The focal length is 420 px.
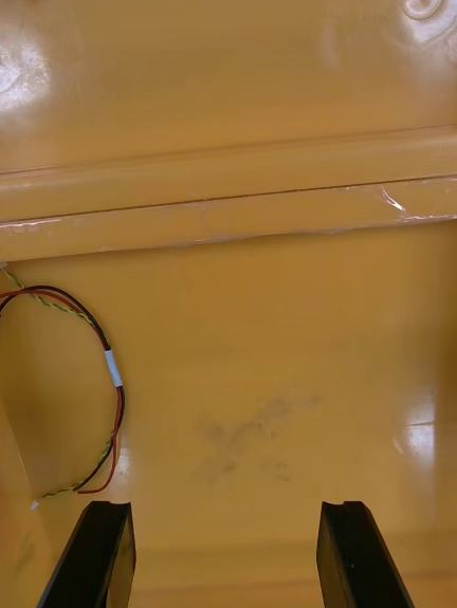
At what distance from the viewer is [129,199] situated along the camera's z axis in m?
0.156

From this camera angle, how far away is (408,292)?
23.5 centimetres

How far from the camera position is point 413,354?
247 millimetres

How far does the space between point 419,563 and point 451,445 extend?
103 millimetres

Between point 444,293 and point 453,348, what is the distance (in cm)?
3.6

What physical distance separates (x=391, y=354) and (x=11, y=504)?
0.256 m

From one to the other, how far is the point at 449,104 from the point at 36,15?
200 millimetres

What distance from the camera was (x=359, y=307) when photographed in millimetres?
237

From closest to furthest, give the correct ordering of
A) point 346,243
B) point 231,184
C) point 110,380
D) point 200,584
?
point 231,184 < point 346,243 < point 110,380 < point 200,584

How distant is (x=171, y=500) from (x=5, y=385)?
0.132m

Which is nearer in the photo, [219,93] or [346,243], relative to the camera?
[219,93]

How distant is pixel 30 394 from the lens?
10.13 inches

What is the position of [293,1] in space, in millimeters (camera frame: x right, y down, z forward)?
(30, -138, 191)

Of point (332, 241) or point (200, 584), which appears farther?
point (200, 584)

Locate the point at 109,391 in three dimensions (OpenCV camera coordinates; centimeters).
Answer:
(-7.3, 5.4, 25.6)

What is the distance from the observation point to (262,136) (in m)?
0.209

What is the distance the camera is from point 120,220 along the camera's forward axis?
0.159 metres

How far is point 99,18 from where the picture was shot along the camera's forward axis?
193mm

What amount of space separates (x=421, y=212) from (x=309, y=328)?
0.333ft

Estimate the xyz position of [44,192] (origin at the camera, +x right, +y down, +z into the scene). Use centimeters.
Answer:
(-6.9, -4.2, 15.6)

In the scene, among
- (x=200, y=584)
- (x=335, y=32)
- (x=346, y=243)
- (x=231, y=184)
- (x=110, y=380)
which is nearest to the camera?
(x=231, y=184)

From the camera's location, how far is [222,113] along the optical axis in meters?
0.206
